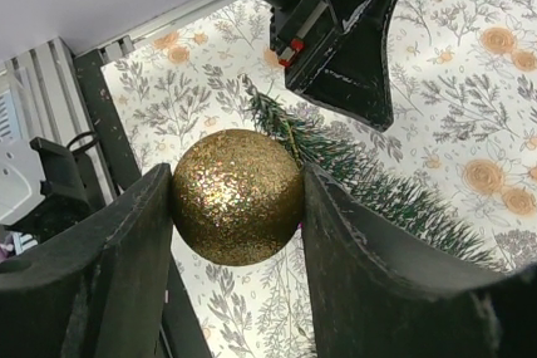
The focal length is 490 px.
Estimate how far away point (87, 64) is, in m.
0.712
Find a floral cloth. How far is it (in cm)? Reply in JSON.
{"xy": [512, 47], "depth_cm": 58.6}
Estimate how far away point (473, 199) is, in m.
0.509
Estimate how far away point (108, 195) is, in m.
0.587
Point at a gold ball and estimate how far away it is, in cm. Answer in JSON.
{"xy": [239, 185], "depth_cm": 13.3}
